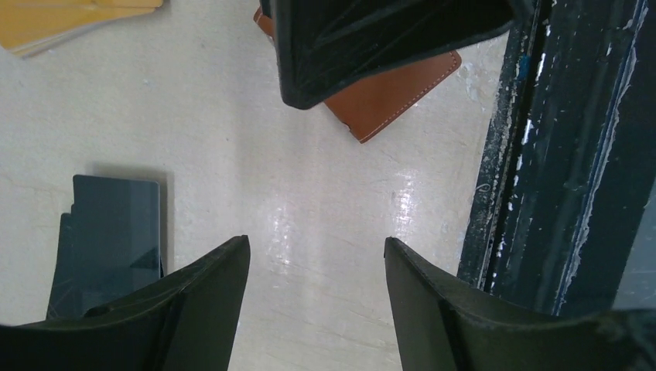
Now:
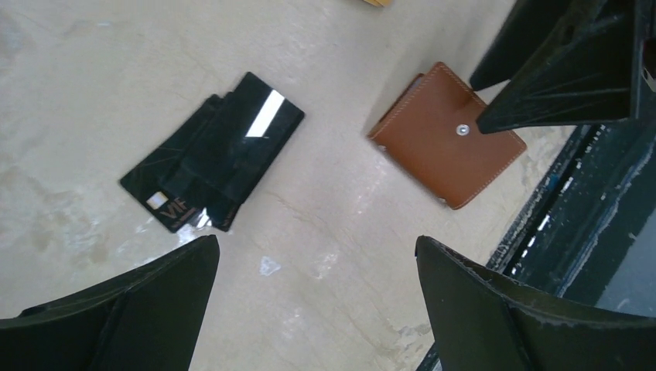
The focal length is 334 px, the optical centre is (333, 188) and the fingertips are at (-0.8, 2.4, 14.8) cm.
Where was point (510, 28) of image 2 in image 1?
out of view
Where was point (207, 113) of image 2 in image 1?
[68, 234]
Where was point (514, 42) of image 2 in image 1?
out of view
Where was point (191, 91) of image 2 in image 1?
[50, 216]
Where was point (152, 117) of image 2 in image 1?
[35, 258]
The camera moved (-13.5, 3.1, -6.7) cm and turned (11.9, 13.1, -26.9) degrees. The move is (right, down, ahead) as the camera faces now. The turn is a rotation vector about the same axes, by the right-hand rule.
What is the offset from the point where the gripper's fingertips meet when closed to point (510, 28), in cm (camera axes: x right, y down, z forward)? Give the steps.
Match in image 1: out of view, so can't triangulate
Depth by eye ≈ 21.2 cm
Right of the camera ≈ 11.4 cm
Down from the camera ≈ -10.3 cm
From the fingertips = (right, down, depth) − fingertips = (11.4, -10.3, 21.2) − (-0.8, 2.4, 14.8) = (12.2, -12.7, 6.4) cm
Would the fingertips close on that exact spot? no
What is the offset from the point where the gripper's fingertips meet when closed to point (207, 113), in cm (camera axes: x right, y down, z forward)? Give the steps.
Match in image 1: (68, 234)
Lens distortion: small
Corrected for the turn = (68, 234) rotated by (-11.9, -13.1, 26.9) degrees = (-97, 143)
Disparity in x = -97 − 207 = -304 px
Pixels from centre = -97 − 333 = -430 px
Depth = (focal length × move right − pixels from centre × move ahead) / disparity = (334 × (-13.5) − (-430) × (-6.7)) / (-304) = (-4509 − 2881) / (-304) = -7390 / (-304) = 24.3 cm
Right of the camera = (x − centre x) × depth / focal length = (207 − 333) × 24.3 / 334 = -9.2 cm
Down from the camera = (y − centre y) × depth / focal length = (113 − 188) × 24.3 / 334 = -5.5 cm
From the fingertips = (right, down, depth) − fingertips = (-9.2, -5.5, 24.3) − (-0.8, 2.4, 14.8) = (-8.4, -7.9, 9.5) cm
Would the fingertips close on that exact spot? no
